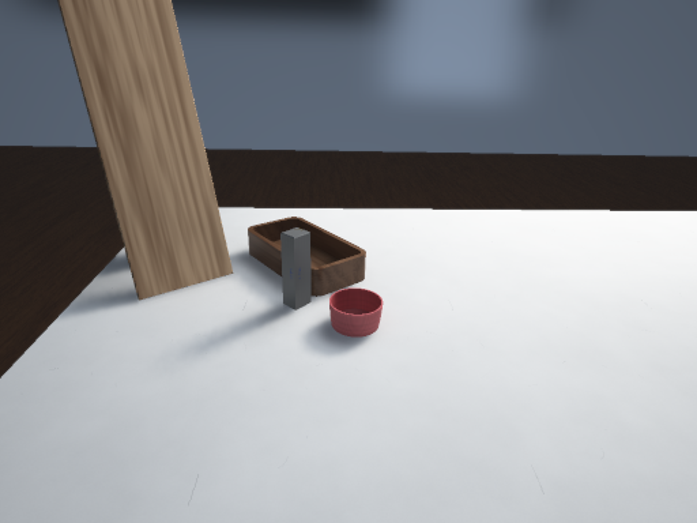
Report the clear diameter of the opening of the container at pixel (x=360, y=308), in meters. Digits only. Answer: 0.04
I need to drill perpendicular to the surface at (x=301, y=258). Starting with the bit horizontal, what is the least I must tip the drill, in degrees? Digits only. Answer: 0
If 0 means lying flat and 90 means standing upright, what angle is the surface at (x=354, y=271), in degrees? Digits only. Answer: 90
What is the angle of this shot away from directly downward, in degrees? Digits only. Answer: 64
